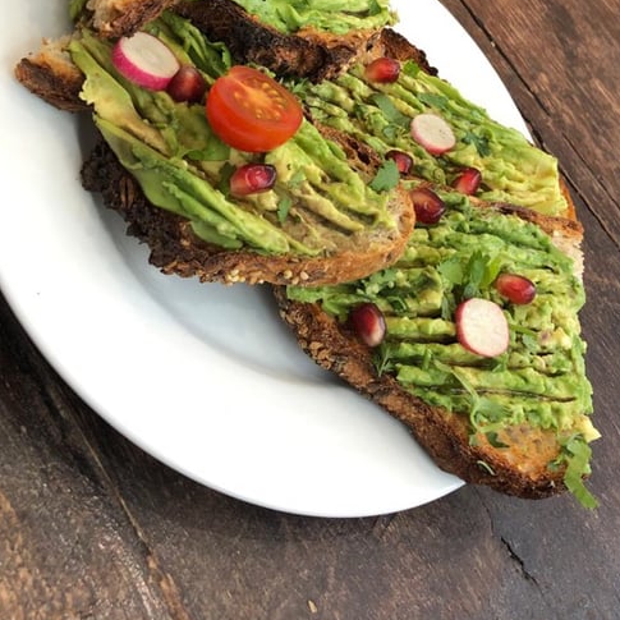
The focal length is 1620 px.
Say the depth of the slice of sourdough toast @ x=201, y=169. Roughly 56.3 centimetres.
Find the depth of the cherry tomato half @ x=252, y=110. Its depth is about 55.8 centimetres.
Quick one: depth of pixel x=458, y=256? 61.2 centimetres, roughly.
